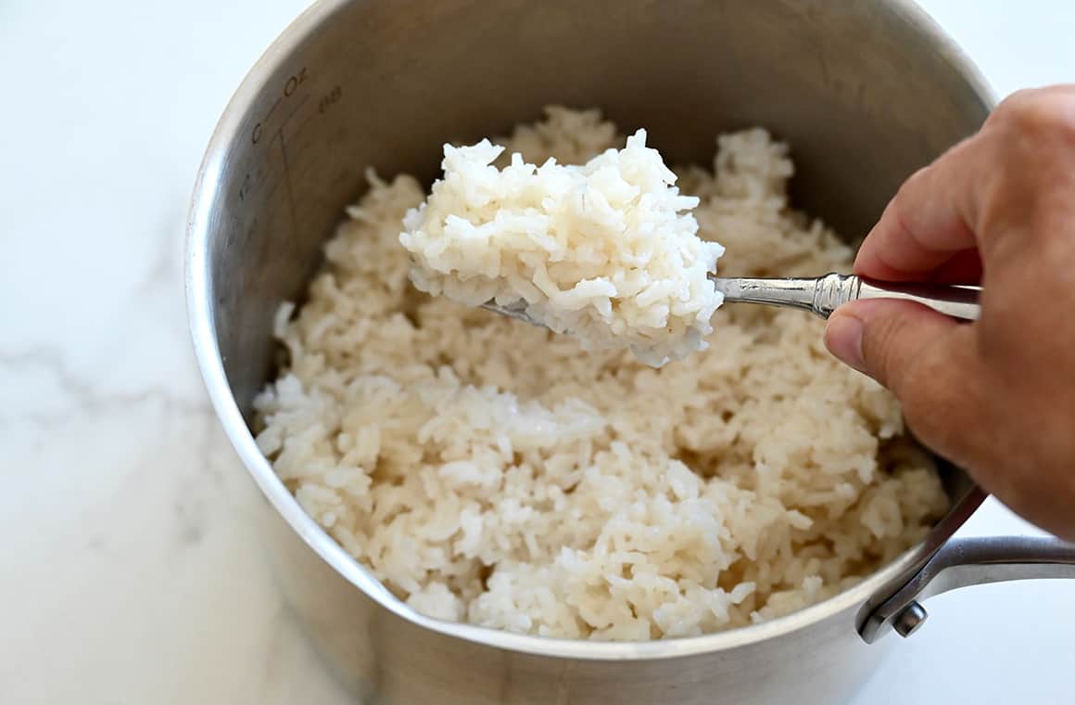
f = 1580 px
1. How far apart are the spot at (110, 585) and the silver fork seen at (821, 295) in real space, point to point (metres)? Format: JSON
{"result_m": 0.185}
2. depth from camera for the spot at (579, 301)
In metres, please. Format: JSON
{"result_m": 0.350}
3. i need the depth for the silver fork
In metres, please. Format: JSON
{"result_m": 0.337}
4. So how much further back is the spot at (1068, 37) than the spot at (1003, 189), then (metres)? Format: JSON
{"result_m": 0.206}
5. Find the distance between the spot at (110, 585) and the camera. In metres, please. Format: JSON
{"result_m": 0.384}
